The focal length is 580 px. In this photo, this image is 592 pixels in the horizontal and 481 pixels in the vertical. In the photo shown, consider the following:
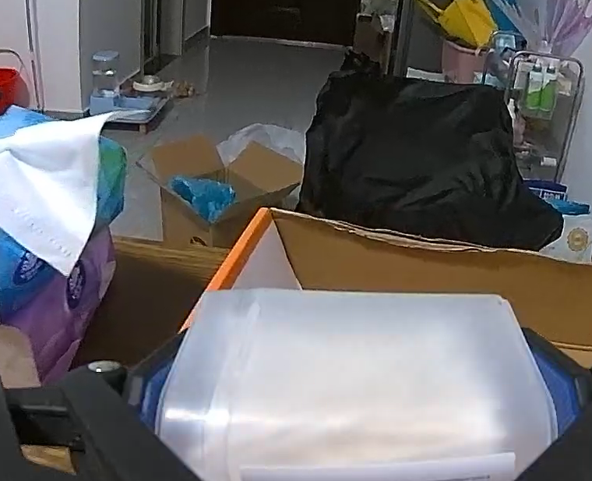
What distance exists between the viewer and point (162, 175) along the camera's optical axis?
1.677m

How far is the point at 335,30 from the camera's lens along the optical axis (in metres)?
4.269

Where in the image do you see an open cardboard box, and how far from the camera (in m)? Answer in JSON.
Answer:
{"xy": [504, 274], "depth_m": 0.346}

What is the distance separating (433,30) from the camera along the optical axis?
253.3 cm

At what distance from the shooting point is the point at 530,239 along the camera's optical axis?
43.37 inches

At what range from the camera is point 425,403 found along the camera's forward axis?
10.0 cm

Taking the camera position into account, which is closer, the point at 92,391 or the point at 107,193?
the point at 92,391

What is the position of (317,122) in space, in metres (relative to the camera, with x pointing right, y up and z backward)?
(0.045, 0.259, -1.264)

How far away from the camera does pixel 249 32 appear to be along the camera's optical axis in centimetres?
433.6

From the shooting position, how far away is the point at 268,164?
1776 mm

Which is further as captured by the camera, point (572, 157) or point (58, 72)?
point (58, 72)

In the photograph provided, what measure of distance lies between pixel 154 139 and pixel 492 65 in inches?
57.09

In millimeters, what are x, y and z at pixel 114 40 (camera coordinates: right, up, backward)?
(-938, 982, -2726)

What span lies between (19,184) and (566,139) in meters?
1.796

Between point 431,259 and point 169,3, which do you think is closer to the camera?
point 431,259

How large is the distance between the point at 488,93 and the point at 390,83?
236mm

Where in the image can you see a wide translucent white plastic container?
(352, 375)

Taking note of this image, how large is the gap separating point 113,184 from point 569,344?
30.9 cm

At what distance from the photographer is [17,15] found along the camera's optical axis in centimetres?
226.4
